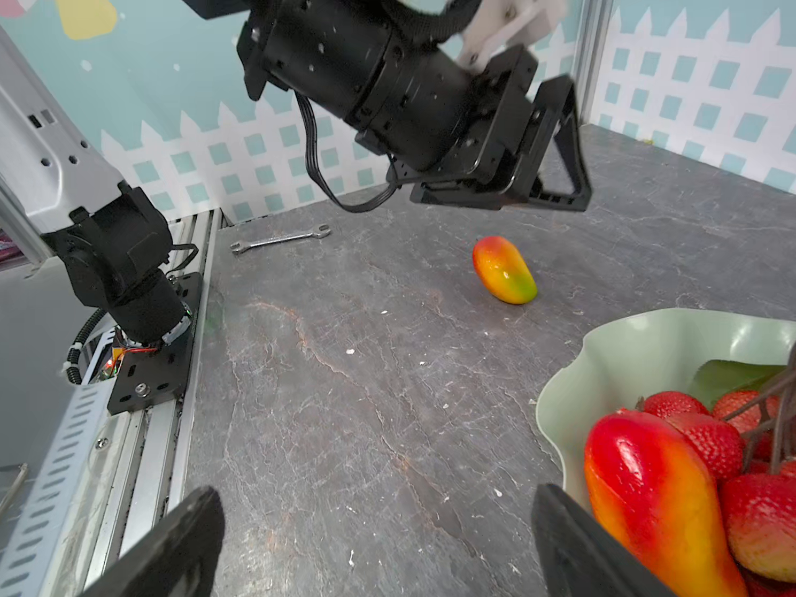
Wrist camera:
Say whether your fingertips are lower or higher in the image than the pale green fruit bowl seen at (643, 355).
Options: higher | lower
lower

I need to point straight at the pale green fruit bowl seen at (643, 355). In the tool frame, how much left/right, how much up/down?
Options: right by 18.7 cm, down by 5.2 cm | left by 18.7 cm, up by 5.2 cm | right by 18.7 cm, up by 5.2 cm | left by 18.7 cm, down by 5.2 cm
right by 18.7 cm, down by 5.2 cm

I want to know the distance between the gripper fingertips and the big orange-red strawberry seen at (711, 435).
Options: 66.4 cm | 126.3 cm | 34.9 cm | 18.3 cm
18.3 cm

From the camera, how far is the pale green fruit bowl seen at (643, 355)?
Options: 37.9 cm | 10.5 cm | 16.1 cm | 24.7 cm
24.7 cm

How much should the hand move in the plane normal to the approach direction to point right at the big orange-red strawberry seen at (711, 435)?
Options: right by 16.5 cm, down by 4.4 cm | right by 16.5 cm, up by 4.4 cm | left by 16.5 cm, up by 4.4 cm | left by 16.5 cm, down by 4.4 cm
right by 16.5 cm, down by 4.4 cm

